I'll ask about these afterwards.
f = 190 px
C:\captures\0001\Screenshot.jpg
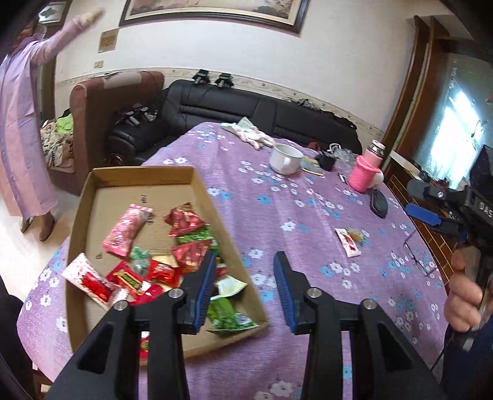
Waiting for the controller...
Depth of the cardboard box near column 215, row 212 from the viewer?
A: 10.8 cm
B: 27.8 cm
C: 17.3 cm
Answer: B
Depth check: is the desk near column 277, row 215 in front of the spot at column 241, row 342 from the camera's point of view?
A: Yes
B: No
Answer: B
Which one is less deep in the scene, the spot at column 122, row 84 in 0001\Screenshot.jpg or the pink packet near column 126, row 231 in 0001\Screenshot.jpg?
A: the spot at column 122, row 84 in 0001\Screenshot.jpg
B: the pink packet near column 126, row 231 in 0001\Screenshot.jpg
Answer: B
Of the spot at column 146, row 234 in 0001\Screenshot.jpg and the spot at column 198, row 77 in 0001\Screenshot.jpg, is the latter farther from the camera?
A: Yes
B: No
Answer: A
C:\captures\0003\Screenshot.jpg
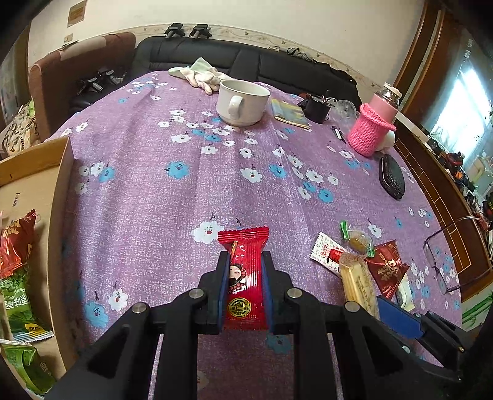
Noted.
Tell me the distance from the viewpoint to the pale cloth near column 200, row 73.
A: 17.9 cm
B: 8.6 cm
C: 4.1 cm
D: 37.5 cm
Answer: D
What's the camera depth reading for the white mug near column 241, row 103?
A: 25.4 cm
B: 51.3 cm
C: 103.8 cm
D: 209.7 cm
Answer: A
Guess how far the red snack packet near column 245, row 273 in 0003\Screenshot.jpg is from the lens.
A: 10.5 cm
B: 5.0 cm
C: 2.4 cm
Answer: A
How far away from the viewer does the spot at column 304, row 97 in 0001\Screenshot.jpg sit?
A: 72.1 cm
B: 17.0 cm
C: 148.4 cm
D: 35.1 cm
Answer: C
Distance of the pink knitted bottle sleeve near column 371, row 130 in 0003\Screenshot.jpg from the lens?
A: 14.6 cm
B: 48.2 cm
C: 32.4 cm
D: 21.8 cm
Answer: C
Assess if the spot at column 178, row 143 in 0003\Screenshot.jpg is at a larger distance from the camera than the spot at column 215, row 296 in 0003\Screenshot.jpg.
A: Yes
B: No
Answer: A
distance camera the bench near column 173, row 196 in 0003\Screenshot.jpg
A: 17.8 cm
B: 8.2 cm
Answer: A
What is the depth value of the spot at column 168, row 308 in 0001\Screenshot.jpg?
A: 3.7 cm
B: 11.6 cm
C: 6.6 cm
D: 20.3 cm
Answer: C
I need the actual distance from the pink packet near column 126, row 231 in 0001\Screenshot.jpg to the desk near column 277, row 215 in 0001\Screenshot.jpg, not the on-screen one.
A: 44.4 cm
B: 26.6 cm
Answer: B
